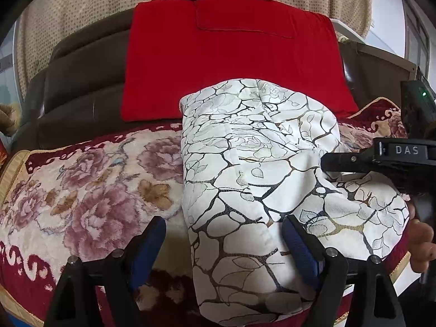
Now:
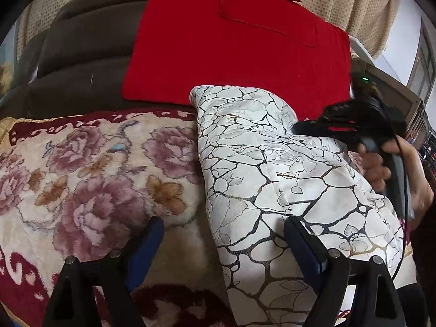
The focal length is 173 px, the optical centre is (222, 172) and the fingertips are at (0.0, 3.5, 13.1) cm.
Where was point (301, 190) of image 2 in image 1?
[262, 173]
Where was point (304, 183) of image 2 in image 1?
[267, 165]
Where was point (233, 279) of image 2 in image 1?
[195, 256]
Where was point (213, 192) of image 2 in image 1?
[185, 182]
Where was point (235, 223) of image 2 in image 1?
[196, 204]
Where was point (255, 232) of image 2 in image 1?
[211, 209]
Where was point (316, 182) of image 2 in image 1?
[280, 165]
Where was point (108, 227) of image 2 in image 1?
[105, 223]
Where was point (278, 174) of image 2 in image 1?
[240, 158]
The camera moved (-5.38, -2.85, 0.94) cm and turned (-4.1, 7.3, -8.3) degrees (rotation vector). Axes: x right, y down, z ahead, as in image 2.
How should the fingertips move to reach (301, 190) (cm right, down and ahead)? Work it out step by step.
Same point in image 1: (262, 173)
Lens distortion: too large to triangulate
Depth by eye ≈ 14.2 cm
Right of the camera ≈ 7.0 cm
Down from the camera ≈ 1.6 cm
From the fingertips = (right, down, depth) − fingertips = (7.0, 1.6, 14.2) − (0.0, 3.5, 13.1) = (7.0, -1.9, 1.1) cm
Is that point where the fingertips would close? no
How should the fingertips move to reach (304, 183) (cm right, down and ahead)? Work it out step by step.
Same point in image 1: (267, 165)
Lens distortion: too large to triangulate
Depth by eye ≈ 14.7 cm
Right of the camera ≈ 7.5 cm
Down from the camera ≈ 1.0 cm
From the fingertips = (right, down, depth) − fingertips = (7.5, 1.0, 14.7) − (0.0, 3.5, 13.1) = (7.5, -2.5, 1.6) cm
Is that point where the fingertips would close? no
